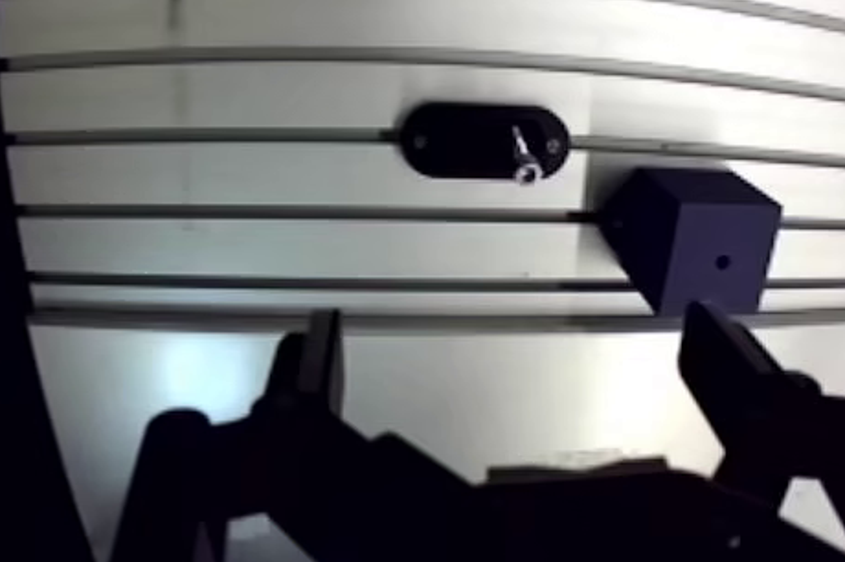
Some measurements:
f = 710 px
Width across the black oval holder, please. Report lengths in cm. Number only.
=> 4.5
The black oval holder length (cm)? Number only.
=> 10.7
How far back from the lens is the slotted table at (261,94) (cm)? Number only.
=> 41.1
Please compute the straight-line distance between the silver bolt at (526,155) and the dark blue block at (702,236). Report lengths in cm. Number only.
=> 11.5
